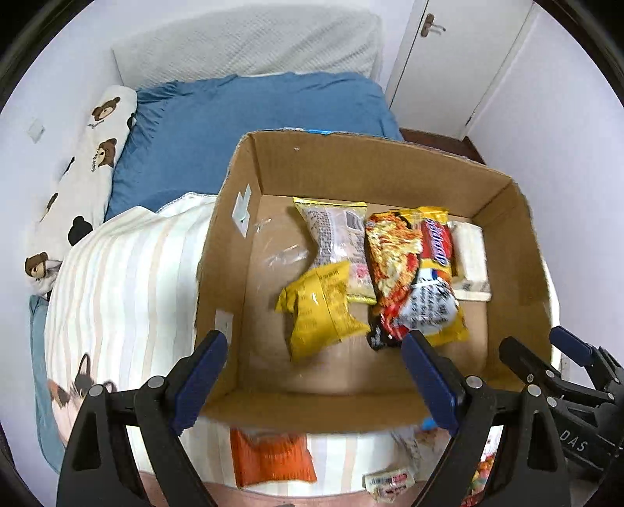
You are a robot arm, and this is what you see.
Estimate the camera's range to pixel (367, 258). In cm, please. 26.0
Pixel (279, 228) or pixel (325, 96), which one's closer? pixel (279, 228)
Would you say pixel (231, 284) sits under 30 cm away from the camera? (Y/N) Y.
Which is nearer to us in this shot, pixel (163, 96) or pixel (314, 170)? pixel (314, 170)
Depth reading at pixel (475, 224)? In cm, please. 28.9
